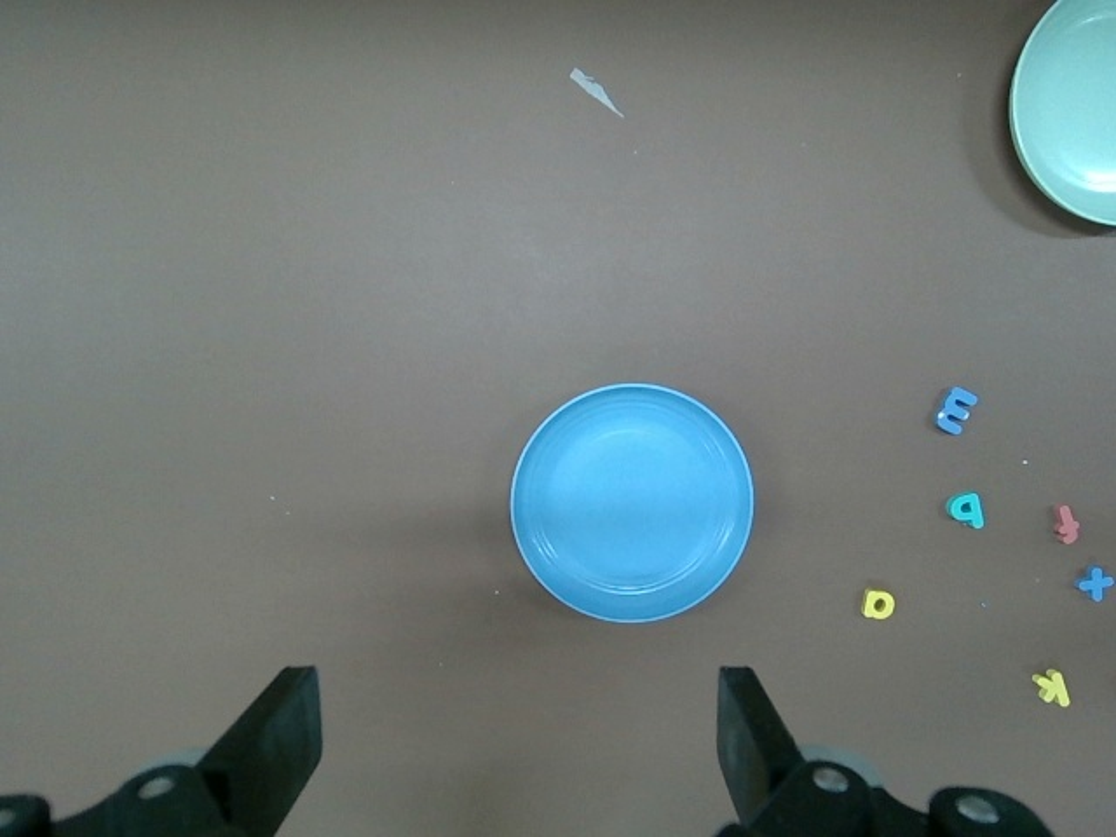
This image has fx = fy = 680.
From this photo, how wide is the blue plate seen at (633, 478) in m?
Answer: 0.196
